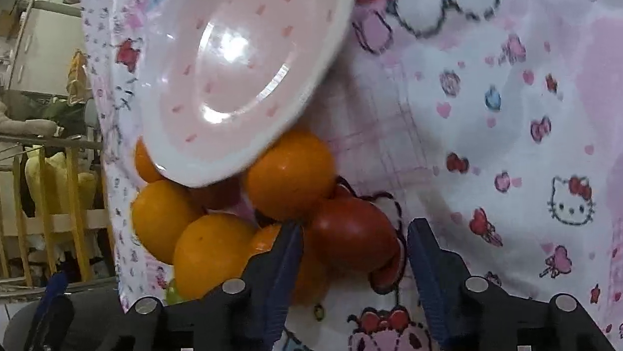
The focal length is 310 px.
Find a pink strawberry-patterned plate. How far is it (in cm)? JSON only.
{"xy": [244, 42], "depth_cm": 18.9}
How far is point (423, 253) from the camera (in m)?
0.093
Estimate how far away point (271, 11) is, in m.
0.180
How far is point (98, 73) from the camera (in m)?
0.332
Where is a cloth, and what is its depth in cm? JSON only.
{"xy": [546, 78], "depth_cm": 9.9}
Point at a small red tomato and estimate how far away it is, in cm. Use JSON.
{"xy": [349, 231], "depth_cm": 12.0}
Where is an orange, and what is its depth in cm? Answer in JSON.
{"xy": [291, 179], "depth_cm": 12.8}
